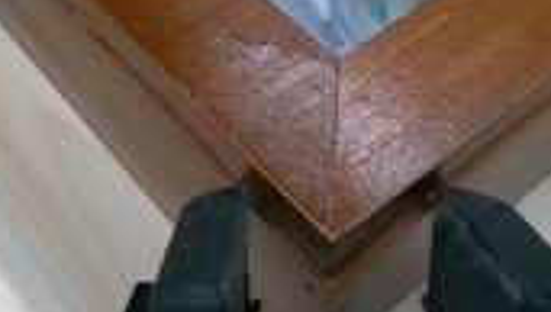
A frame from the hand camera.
The spot at (x=91, y=27) lies at roughly 11.2 centimeters from the camera.
The camera sees the spot at (x=246, y=101) at a depth of 8.9 centimeters.
In the real scene, the spot at (x=185, y=172) and the spot at (x=91, y=27) are separated by 2.7 centimeters, point to point.
